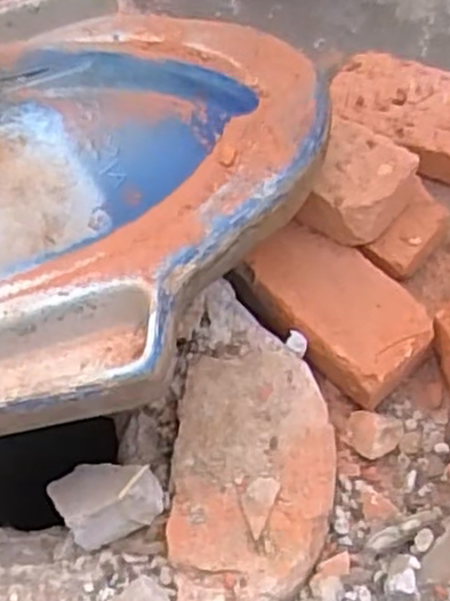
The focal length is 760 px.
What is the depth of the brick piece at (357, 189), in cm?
56.7
